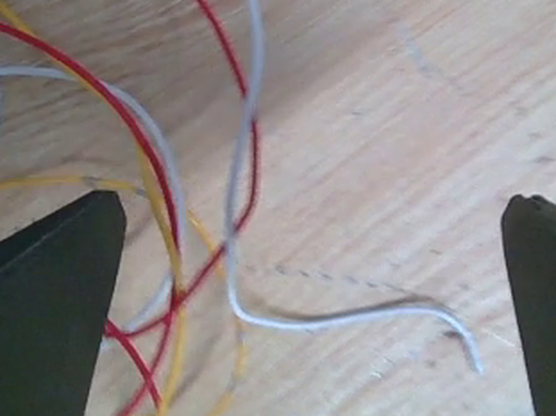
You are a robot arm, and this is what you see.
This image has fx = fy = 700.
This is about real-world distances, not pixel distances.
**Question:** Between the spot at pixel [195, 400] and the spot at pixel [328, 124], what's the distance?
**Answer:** Approx. 8.6 centimetres

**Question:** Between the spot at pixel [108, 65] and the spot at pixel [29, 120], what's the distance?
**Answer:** Approx. 2.4 centimetres

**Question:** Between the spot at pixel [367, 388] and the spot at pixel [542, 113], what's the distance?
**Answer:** Approx. 9.7 centimetres

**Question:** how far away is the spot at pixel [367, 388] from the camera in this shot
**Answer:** Approx. 21.3 centimetres

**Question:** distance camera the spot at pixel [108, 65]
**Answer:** Approx. 17.7 centimetres

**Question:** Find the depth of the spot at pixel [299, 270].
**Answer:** Approx. 20.0 centimetres

